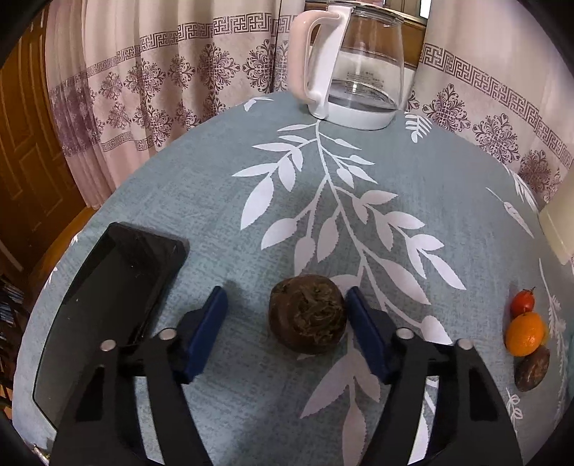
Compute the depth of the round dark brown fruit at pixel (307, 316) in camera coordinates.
Approximately 0.10 m.

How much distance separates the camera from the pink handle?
Approximately 0.22 m.

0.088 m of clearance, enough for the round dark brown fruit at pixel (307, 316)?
Yes

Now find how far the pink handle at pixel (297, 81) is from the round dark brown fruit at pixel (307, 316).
About 0.25 m, straight-line.

